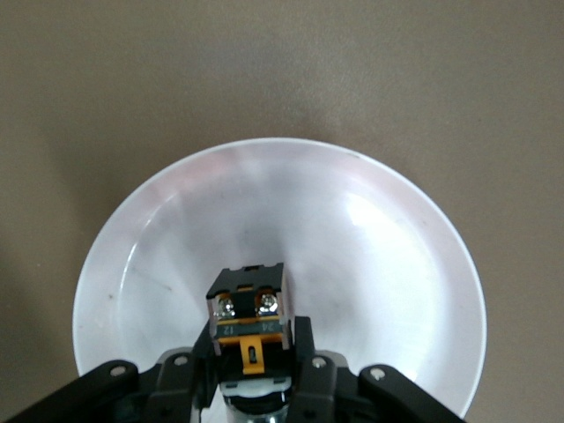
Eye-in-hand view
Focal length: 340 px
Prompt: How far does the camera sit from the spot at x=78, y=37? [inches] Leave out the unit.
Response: 5.8

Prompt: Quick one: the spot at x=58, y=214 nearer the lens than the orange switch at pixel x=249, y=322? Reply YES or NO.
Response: NO

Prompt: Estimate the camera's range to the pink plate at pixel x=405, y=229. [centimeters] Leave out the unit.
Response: 15.3

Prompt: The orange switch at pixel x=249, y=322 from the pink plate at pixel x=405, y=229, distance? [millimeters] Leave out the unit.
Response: 79

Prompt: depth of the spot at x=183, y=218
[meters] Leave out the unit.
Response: 0.153

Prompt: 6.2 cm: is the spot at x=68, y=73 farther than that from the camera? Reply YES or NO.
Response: YES

